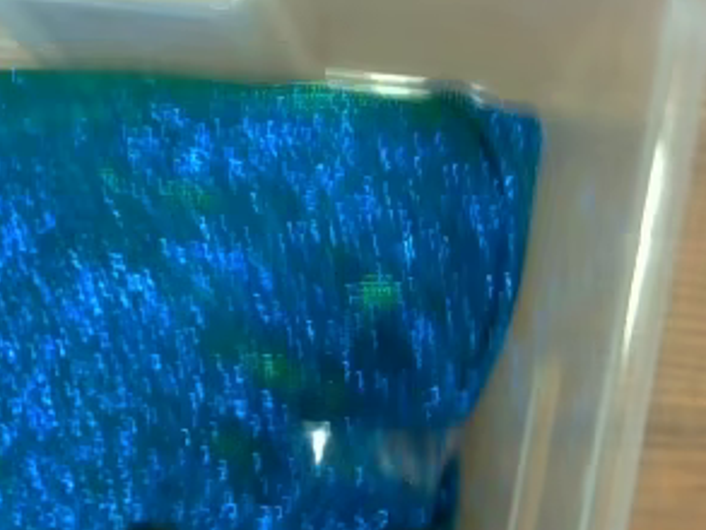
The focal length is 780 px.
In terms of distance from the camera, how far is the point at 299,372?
0.23 metres

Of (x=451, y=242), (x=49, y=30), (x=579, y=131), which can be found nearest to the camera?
(x=451, y=242)

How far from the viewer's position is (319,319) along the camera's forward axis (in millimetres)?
230

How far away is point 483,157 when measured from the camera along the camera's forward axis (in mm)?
226

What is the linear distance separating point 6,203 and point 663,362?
0.23 meters

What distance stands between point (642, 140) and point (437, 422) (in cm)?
12.6

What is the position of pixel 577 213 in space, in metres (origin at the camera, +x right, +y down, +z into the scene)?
(0.077, -0.018, 0.281)

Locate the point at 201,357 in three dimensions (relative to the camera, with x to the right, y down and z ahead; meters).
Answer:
(-0.046, 0.028, 0.234)

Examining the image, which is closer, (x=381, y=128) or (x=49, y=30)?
(x=381, y=128)

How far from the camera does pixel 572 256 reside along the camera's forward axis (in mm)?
281

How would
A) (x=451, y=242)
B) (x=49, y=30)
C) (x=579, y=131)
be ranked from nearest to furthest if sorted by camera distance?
(x=451, y=242) < (x=49, y=30) < (x=579, y=131)

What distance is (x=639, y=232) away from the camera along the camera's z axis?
11.02 inches

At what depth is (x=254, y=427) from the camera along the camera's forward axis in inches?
9.20

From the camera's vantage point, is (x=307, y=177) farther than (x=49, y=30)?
No

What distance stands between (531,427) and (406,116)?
0.12m

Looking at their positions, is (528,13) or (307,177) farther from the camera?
(528,13)

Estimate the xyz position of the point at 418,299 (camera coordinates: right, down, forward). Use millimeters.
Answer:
(18, 10, 227)

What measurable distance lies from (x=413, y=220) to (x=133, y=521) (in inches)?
4.96

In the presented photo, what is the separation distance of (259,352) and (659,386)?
0.14 metres

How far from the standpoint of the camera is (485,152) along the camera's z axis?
22.6 cm

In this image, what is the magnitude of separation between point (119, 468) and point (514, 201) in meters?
0.14

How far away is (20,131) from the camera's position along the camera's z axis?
9.25 inches

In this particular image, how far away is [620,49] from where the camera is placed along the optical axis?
0.28 m
